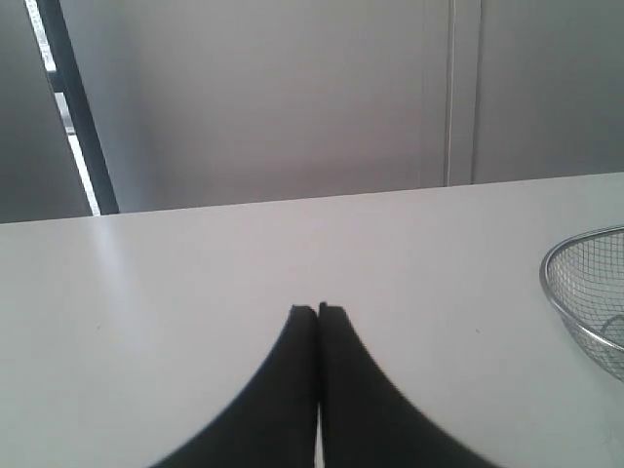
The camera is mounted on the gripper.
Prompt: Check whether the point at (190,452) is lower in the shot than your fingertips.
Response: Yes.

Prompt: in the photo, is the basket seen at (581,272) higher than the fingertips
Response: Yes.

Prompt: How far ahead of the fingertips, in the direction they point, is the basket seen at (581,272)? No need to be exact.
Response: The basket seen at (581,272) is 0.28 m ahead.

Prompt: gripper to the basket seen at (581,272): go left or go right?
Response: Right, that's it.

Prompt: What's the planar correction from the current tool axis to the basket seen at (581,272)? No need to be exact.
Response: The gripper should go 0.24 m right and 0.13 m down.

